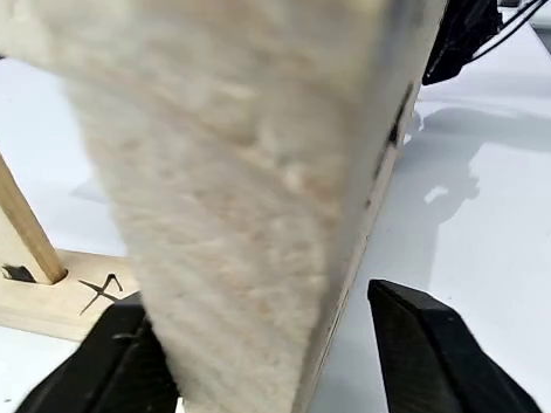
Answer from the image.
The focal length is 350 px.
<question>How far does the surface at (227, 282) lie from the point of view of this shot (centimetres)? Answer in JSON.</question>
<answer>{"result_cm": 5.6}</answer>
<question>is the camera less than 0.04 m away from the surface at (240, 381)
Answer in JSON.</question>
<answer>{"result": false}</answer>
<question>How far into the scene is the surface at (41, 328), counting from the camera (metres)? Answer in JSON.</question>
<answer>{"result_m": 0.154}</answer>
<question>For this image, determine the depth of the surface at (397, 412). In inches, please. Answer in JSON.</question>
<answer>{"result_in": 2.8}</answer>
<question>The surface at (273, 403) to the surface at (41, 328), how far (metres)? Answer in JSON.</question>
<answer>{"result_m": 0.135}</answer>
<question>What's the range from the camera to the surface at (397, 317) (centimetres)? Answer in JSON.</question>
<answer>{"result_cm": 7.5}</answer>
